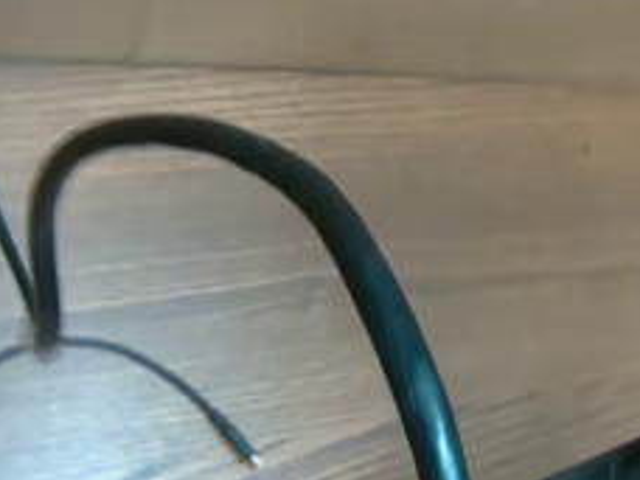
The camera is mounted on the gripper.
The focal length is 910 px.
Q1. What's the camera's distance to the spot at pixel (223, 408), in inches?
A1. The depth is 21.5 in.

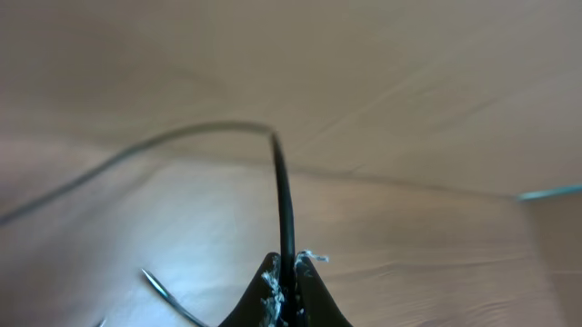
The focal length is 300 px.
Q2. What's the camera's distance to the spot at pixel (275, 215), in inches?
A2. The depth is 16.8 in.

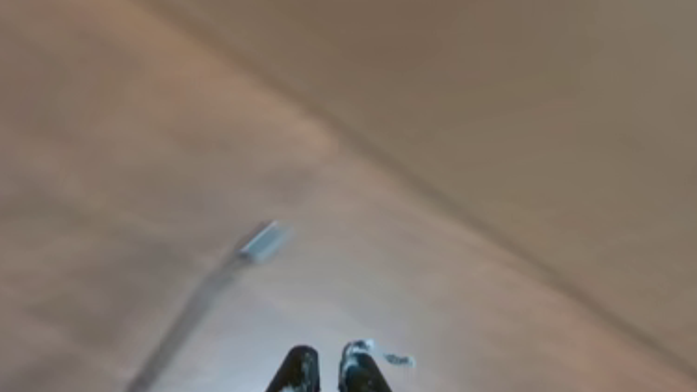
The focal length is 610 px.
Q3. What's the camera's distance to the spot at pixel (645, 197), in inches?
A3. The depth is 16.9 in.

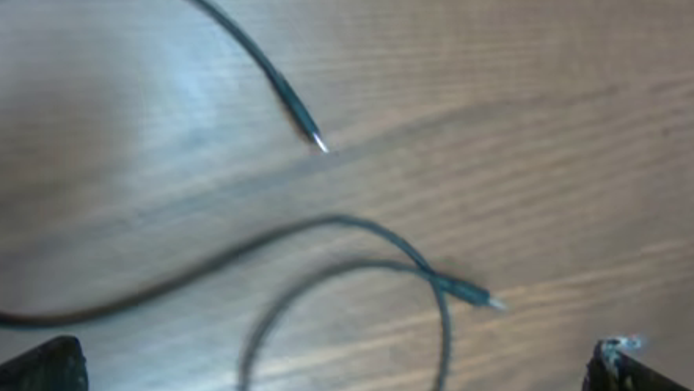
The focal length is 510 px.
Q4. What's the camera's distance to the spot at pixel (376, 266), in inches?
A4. The depth is 11.1 in.

